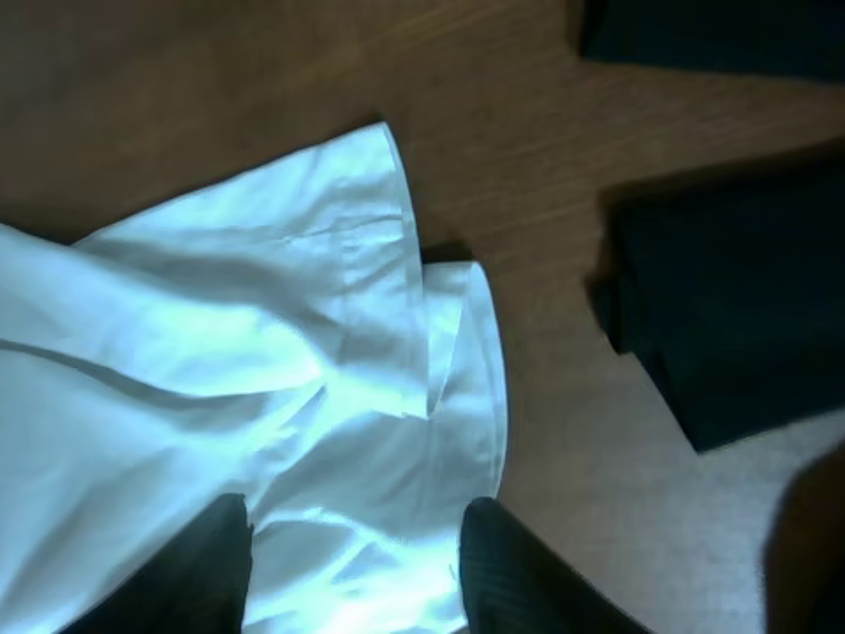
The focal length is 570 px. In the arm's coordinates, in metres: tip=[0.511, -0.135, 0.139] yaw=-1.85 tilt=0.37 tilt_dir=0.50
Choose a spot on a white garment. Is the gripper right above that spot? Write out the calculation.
White garment: at (51, 388)
Spot straight below the gripper: (447, 350)
Error right in the image ~ -0.192 m
Error up in the image ~ -0.032 m
Image right, in the arm's axes = (cos(yaw), sin(yaw)) = (cos(-1.85), sin(-1.85)) = (-0.276, -0.961)
Image up, in the arm's axes = (-sin(yaw), cos(yaw)) = (0.961, -0.276)
Move = error right * image right + error up * image up = -0.192 * (-0.276, -0.961) + (-0.032) * (0.961, -0.276) = (0.022, 0.193) m
Goal = tip + move = (0.511, -0.135) + (0.022, 0.193) = (0.533, 0.058) m
Length of the move = sqrt(0.022**2 + 0.193**2) = 0.194 m
Lined up (within 0.02 m)? 0.194 >= 0.02, so no
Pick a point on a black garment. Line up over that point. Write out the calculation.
Black garment: at (759, 302)
Spot straight below the gripper: (447, 350)
Error right in the image ~ 0.104 m
Error up in the image ~ 0.025 m
Image right, in the arm's axes = (cos(yaw), sin(yaw)) = (cos(-1.85), sin(-1.85)) = (-0.276, -0.961)
Image up, in the arm's axes = (-sin(yaw), cos(yaw)) = (0.961, -0.276)
Move = error right * image right + error up * image up = 0.104 * (-0.276, -0.961) + 0.025 * (0.961, -0.276) = (-0.005, -0.107) m
Goal = tip + move = (0.511, -0.135) + (-0.005, -0.107) = (0.506, -0.242) m
Length of the move = sqrt((-0.005)**2 + (-0.107)**2) = 0.107 m
Lined up already (within 0.02 m)? 0.107 >= 0.02, so no
